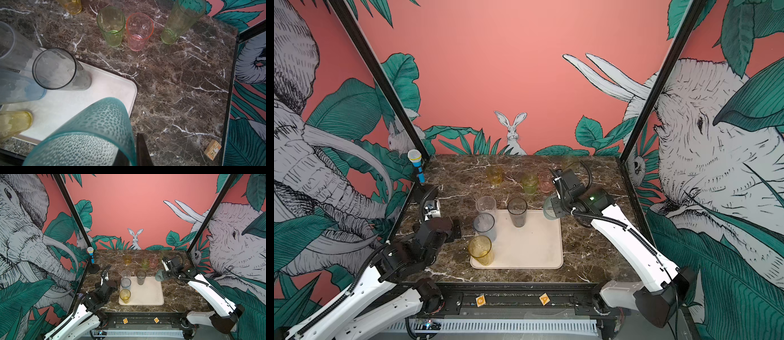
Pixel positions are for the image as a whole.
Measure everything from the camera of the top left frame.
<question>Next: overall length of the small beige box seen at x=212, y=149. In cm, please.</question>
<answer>6.3 cm.</answer>
